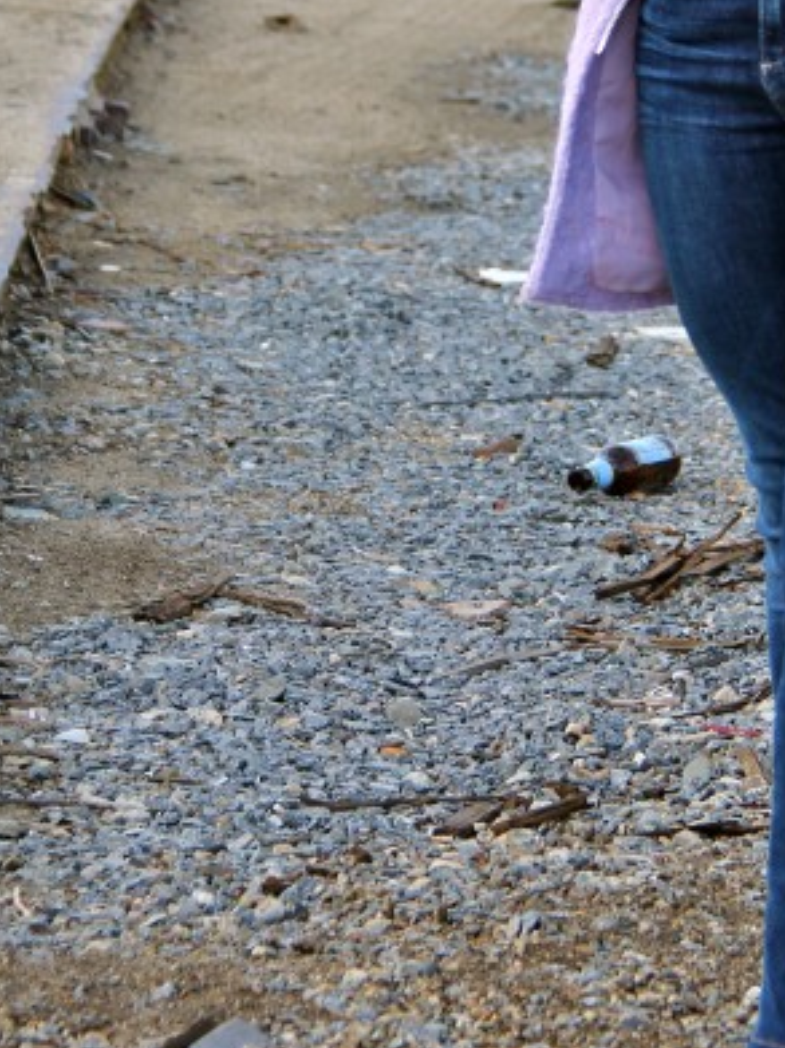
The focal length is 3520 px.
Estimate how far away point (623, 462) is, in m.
5.781
